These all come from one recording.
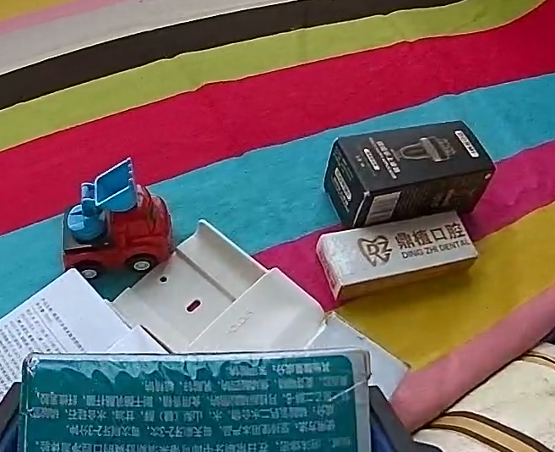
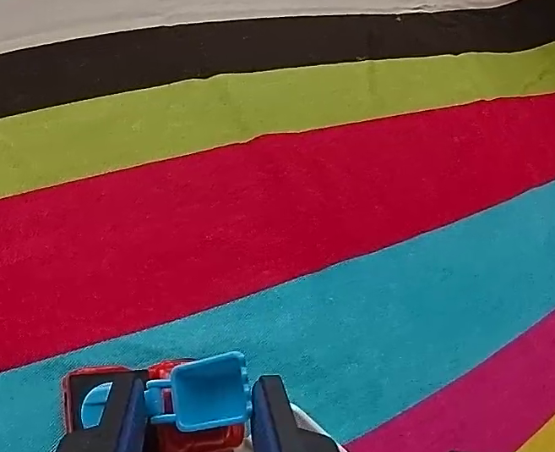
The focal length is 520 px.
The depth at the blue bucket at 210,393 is 123 millimetres.
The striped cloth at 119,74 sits 235 millimetres from the camera.
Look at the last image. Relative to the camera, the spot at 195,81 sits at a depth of 247 millimetres.
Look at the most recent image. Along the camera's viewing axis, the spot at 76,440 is 90 millimetres out.
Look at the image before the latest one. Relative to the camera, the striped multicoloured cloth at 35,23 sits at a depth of 378 millimetres.
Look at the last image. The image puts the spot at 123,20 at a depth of 257 millimetres.
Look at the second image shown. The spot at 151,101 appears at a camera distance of 232 millimetres.
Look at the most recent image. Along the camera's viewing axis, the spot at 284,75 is 269 millimetres out.
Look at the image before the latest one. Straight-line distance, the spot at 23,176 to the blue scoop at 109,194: 94 millimetres.
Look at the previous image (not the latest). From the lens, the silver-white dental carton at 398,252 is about 253 millimetres away.
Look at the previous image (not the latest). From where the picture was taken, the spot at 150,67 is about 350 millimetres away.
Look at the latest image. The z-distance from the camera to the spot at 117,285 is 180 millimetres.
